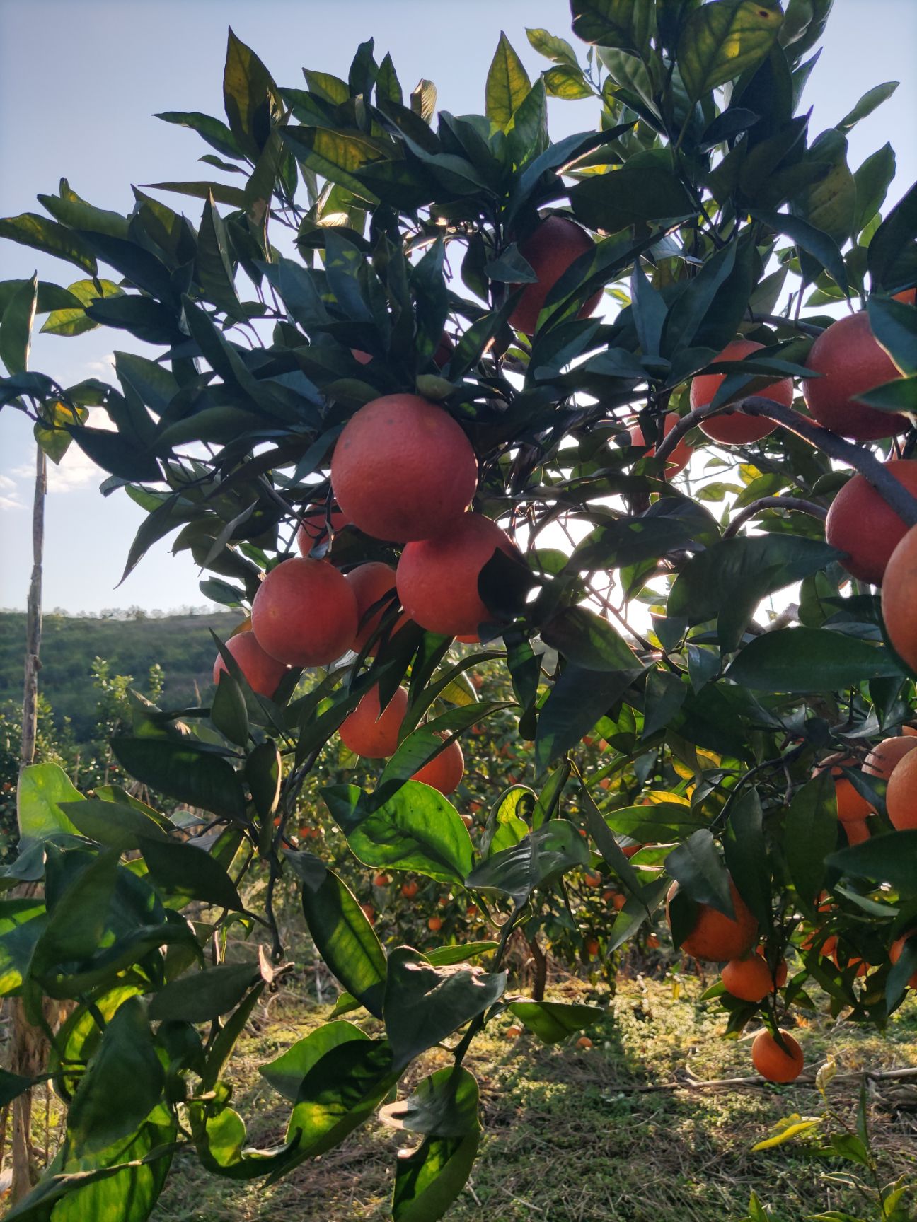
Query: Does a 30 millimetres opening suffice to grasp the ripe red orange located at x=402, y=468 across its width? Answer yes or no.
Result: no
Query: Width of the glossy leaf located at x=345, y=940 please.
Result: Roughly 32 millimetres.
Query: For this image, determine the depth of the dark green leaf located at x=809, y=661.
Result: 584 millimetres.
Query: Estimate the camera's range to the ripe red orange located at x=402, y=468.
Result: I'd estimate 572 millimetres.
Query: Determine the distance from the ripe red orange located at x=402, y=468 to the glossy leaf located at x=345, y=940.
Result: roughly 260 millimetres
